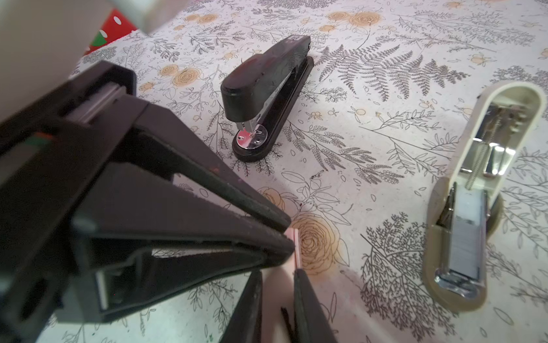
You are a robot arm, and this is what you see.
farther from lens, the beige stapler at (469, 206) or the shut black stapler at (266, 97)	The shut black stapler.
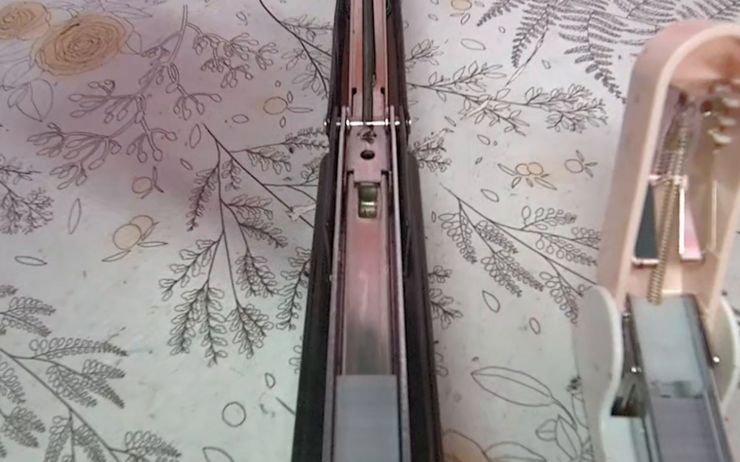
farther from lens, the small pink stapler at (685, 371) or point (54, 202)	Point (54, 202).
